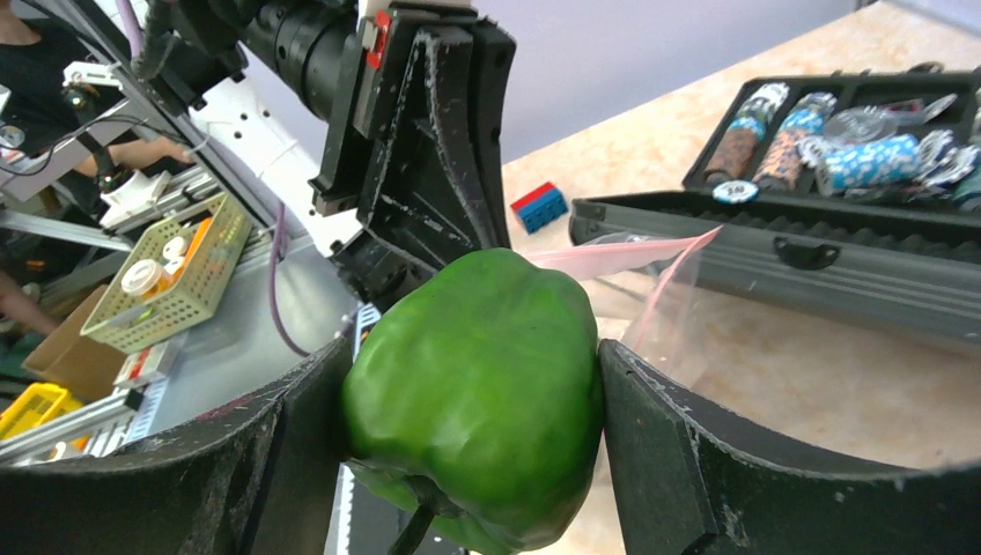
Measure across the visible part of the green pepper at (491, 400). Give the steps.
Real size: about 6.5 cm
Edges: (354, 364), (601, 429)
Size in the image = sqrt((601 - 354)^2 + (429 - 364)^2) = 255 px
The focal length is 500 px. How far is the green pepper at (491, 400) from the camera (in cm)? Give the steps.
Depth = focal length * real size / size in the image = 500 * 6.5 / 255 = 12.7 cm
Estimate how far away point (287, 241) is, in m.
0.908
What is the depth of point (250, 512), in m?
0.079
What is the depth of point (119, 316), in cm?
79.3
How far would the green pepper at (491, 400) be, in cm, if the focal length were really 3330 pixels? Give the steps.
Depth = focal length * real size / size in the image = 3330 * 6.5 / 255 = 84.9 cm
